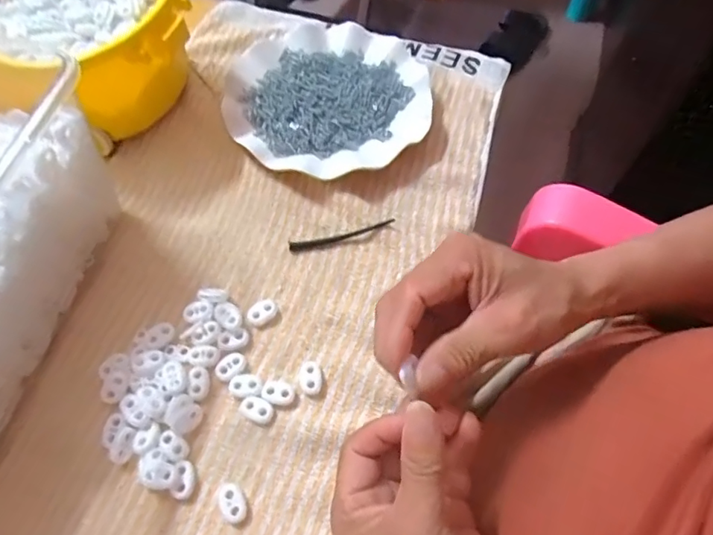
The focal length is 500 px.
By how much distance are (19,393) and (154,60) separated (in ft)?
0.849

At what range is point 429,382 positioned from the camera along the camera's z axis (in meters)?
0.266

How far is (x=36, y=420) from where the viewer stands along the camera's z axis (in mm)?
329

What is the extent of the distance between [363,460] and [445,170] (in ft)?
0.839

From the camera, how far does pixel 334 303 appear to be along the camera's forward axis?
37.7cm

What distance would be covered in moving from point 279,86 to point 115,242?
0.201 m

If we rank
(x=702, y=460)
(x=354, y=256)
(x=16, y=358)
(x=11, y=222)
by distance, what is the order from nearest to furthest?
(x=702, y=460) < (x=11, y=222) < (x=16, y=358) < (x=354, y=256)

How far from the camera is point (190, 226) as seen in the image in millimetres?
408

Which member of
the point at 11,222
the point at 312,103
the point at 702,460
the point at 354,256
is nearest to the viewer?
the point at 702,460

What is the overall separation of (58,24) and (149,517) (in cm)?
40.8

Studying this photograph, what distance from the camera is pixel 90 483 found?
32.2 centimetres

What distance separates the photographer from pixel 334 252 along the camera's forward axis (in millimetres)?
401

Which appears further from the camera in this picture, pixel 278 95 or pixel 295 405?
pixel 278 95

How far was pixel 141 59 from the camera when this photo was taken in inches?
14.95

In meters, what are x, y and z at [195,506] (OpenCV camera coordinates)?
(-0.101, 0.149, 0.312)

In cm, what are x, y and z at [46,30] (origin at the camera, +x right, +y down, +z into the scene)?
(-26.8, -20.5, 42.9)

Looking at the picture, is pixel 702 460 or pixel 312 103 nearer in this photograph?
pixel 702 460

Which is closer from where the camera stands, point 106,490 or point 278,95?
point 106,490

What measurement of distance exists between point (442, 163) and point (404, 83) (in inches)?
3.71

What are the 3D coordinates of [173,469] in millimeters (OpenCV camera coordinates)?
(-115, 127, 315)

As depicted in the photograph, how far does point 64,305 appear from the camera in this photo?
1.182ft

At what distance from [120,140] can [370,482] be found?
36.1 cm

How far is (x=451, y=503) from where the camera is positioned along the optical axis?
286 mm
